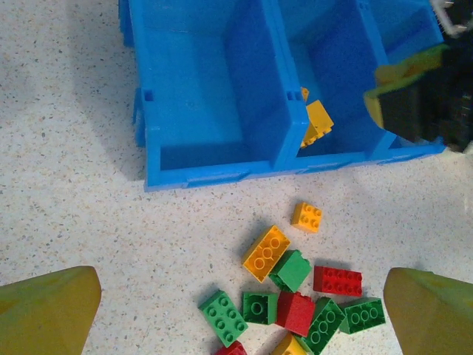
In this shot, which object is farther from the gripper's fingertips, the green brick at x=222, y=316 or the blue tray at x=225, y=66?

blue tray

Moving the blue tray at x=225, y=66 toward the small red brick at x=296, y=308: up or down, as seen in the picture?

down

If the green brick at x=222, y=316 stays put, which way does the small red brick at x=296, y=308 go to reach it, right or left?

left

